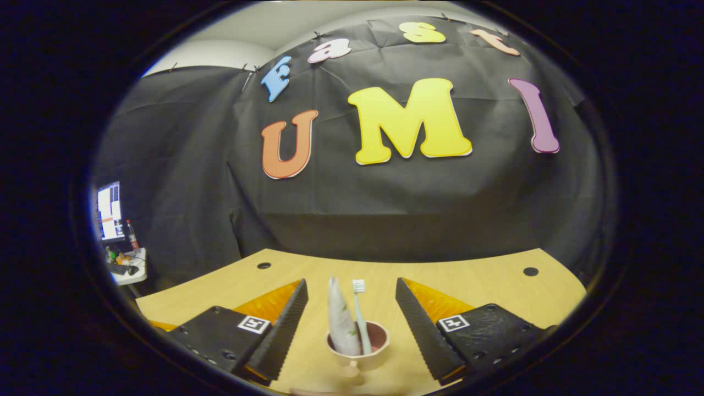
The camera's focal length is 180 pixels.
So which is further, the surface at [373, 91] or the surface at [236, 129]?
surface at [236, 129]
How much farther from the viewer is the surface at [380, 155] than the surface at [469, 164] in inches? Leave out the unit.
4.9
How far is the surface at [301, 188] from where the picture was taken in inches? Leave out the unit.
25.3
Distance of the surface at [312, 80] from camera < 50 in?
yes
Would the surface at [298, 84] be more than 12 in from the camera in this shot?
yes
